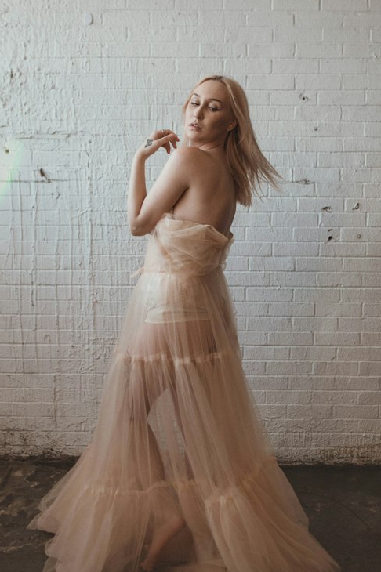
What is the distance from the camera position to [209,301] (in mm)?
3036

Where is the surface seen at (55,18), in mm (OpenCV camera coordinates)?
(-690, -1367, 4015)

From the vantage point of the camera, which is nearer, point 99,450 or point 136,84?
point 99,450

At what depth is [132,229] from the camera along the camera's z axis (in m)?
3.03

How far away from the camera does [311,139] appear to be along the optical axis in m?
4.05

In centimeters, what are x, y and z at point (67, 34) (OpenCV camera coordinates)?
(-63, -129, 402)

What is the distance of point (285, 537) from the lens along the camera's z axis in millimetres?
3015

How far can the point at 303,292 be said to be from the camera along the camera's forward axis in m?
4.16

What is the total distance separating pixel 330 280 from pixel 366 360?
48cm

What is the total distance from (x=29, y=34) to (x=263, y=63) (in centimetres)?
121

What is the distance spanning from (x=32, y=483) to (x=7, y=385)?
0.57 m

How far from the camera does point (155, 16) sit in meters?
3.99

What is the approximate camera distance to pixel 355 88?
13.2 feet

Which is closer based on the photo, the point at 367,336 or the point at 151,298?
the point at 151,298

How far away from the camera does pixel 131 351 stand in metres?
3.05

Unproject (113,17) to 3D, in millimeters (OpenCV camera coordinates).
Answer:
(-393, -1367, 3998)

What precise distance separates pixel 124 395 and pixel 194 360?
31cm

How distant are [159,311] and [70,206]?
1.36 m

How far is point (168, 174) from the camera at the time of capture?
296 centimetres

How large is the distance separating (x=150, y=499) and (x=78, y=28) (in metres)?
2.39

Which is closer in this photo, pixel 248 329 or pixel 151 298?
pixel 151 298
